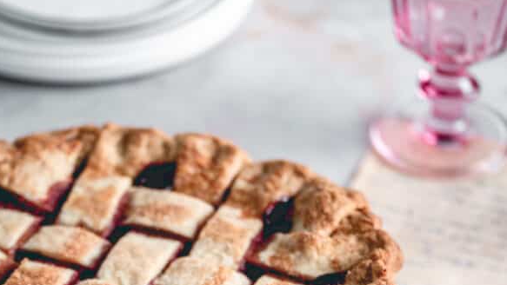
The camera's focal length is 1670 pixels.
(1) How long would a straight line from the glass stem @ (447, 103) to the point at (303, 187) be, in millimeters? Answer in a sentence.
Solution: Measured point to point, the glass stem @ (447, 103) and the point at (303, 187) are 171 millimetres apart.
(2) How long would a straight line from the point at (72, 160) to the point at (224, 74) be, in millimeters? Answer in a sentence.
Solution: Measured point to point, the point at (72, 160) and the point at (224, 74) are 200 millimetres apart.
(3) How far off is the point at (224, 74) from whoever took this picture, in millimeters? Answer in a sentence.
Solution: In camera coordinates, the point at (224, 74) has a depth of 1082 millimetres.
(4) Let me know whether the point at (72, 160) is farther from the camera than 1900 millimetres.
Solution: no
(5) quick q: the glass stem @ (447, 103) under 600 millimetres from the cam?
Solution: no
